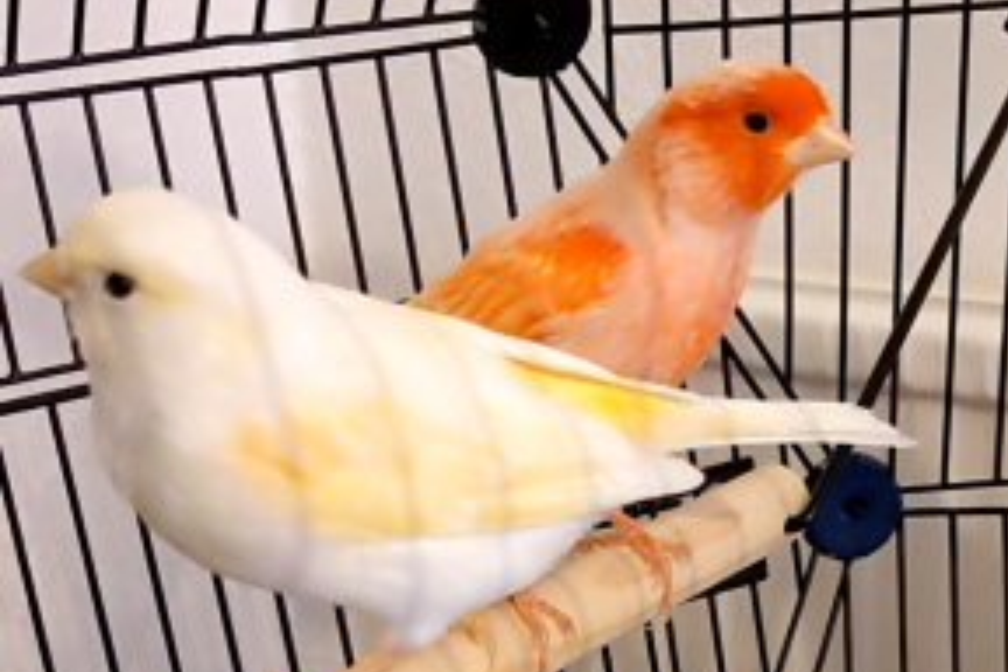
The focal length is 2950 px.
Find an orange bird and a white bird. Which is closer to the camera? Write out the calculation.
Orange bird: at (652, 243), depth ~ 48.7 cm
White bird: at (358, 432), depth ~ 40.9 cm
Comparison: 40.9 < 48.7
Answer: white bird
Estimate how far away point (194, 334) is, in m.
0.40
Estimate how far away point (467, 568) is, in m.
0.43
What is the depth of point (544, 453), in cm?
42.9
